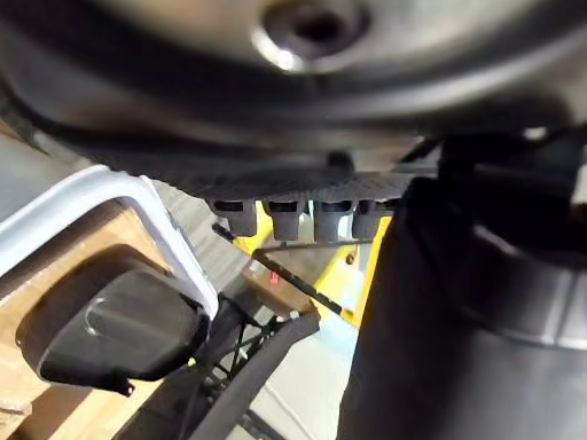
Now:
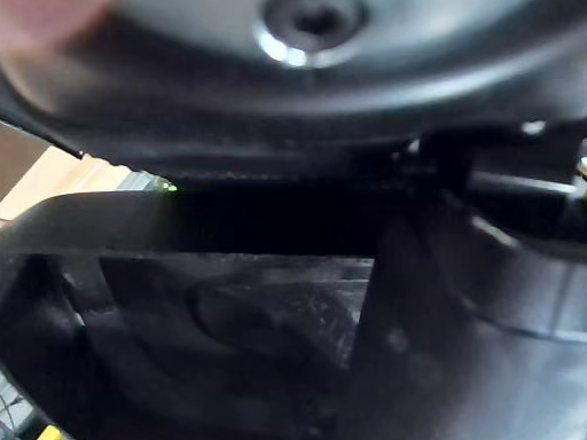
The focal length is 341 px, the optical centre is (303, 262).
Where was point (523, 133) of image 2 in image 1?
on the gripper
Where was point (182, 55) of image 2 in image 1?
on the gripper
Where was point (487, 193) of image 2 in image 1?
on the gripper
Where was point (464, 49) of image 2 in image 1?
on the gripper
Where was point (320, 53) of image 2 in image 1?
moved
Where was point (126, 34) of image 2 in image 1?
on the gripper
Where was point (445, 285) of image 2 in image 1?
on the gripper
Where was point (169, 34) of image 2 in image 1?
on the gripper
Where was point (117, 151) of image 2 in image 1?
on the gripper
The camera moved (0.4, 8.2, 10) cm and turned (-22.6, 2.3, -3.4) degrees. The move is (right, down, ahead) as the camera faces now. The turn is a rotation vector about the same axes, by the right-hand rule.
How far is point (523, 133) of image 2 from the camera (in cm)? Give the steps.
Match in image 1: it moves with the camera, so can't triangulate
Depth by eye ≈ 5.0 cm
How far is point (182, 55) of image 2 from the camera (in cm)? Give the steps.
Match in image 1: it moves with the camera, so can't triangulate
Depth by eye ≈ 5.0 cm
